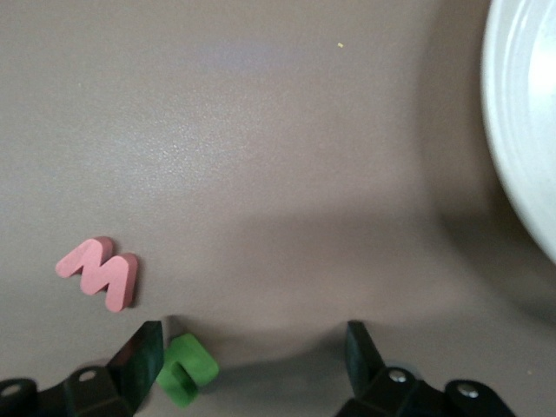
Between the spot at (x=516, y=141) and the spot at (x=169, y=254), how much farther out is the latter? 1.4in
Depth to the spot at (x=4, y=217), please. 6.3in
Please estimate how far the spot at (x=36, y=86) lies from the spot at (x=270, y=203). 4.8in
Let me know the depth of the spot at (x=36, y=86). 6.1in
